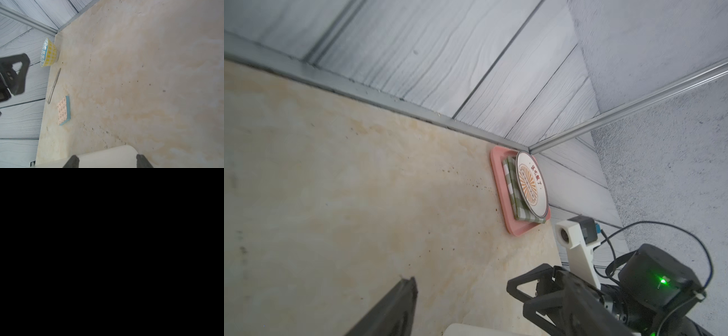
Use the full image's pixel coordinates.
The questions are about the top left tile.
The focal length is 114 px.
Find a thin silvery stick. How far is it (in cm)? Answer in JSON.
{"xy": [54, 86], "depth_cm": 53.6}
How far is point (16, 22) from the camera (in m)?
0.58
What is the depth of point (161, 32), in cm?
17.4
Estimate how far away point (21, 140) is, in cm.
62.8
